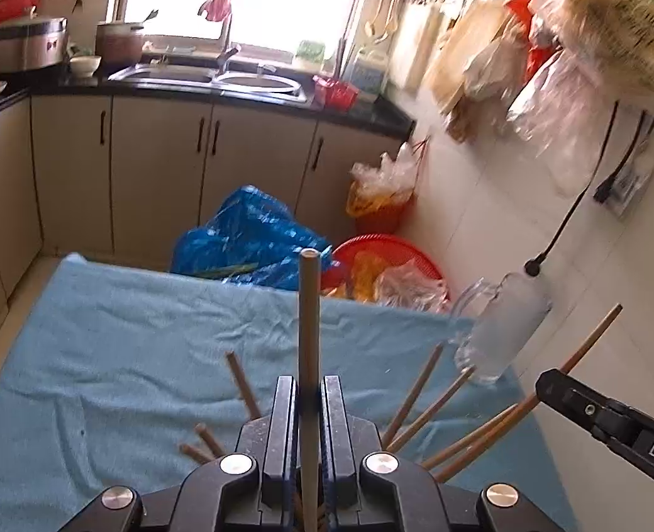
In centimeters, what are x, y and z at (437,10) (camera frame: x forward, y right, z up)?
(113.8, 40.7, 92.6)

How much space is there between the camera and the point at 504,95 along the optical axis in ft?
2.472

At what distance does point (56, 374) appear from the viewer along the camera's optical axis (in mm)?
334

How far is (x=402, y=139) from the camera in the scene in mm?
1361

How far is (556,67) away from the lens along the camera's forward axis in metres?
0.496

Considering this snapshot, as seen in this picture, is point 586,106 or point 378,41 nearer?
point 586,106

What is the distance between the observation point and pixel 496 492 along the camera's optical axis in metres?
0.066

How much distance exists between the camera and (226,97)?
3.897ft

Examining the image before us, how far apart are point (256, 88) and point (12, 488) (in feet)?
4.600

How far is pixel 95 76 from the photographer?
115.9cm

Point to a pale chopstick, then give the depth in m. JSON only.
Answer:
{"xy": [309, 334], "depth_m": 0.119}

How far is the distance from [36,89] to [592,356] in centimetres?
174.9

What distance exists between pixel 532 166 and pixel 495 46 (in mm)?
301

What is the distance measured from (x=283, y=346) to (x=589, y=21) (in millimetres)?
614

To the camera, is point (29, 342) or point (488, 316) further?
point (488, 316)

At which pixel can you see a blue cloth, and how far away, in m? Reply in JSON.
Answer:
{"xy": [123, 359], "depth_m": 0.383}

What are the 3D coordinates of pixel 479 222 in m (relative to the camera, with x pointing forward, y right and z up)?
(0.912, 0.381, 0.111)

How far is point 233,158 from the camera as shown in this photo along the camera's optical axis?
1319 mm

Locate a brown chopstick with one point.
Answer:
(592, 339)

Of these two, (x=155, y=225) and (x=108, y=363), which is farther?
(x=155, y=225)
